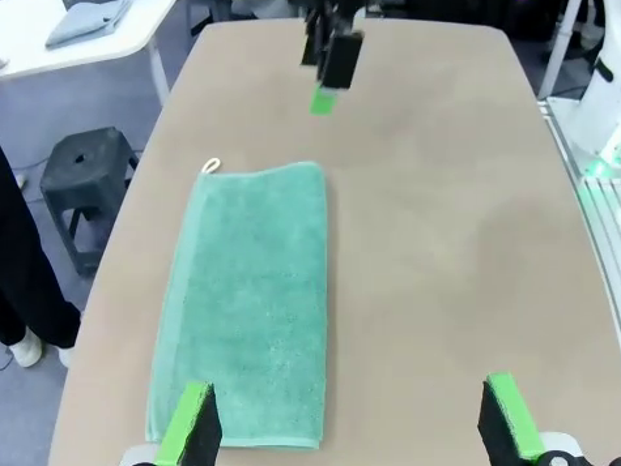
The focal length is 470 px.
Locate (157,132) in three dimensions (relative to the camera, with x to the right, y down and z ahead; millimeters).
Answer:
(-233, -154, 687)

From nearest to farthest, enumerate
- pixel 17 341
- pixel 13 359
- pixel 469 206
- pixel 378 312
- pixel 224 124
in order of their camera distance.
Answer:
1. pixel 378 312
2. pixel 469 206
3. pixel 224 124
4. pixel 17 341
5. pixel 13 359

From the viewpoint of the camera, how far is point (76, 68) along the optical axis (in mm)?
2551

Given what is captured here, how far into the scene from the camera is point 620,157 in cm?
75.4

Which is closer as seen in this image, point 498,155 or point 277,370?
point 277,370

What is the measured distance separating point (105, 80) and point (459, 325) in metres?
2.550

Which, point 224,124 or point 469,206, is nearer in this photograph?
point 469,206

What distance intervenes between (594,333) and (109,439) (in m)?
0.520

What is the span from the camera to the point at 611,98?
70.2 centimetres

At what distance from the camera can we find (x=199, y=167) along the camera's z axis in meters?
0.629

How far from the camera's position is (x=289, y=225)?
0.550 metres

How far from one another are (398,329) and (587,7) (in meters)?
2.864

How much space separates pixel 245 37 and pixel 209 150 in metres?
0.326

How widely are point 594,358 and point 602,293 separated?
0.288 feet

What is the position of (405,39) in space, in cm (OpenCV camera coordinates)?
(17.1, -36.1, 81.8)

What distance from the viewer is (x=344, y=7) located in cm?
40.6

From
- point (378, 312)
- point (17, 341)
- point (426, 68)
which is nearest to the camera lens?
point (378, 312)

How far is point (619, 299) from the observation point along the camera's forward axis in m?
0.618

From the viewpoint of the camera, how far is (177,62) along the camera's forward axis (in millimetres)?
2437

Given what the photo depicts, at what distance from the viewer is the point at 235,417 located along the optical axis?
0.418 m

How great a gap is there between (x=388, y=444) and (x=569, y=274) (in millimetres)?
290

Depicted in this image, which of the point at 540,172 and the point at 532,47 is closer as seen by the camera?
the point at 540,172

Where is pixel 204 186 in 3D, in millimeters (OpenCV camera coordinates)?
(-137, -61, 603)
